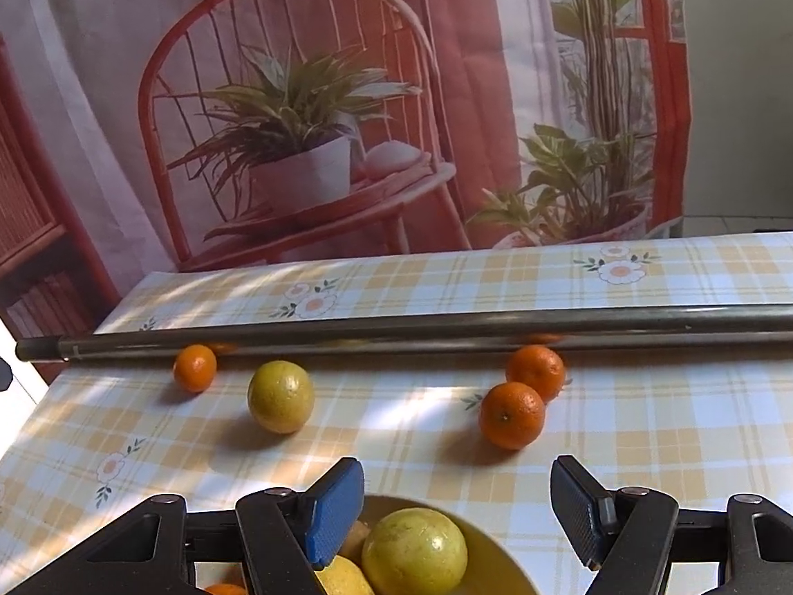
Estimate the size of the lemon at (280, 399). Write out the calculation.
Real span: about 4.8 cm
Edge pixels: (280, 360), (280, 433)
Span in pixels = 433 - 360 = 73 px
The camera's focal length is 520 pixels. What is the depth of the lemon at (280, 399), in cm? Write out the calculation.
Depth = focal length * real span / span in pixels = 520 * 4.8 / 73 = 34.2 cm
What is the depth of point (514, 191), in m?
0.828
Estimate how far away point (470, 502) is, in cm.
27.6
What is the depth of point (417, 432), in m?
0.322
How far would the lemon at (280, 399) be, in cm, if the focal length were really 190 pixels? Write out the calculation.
Depth = focal length * real span / span in pixels = 190 * 4.8 / 73 = 12.5 cm
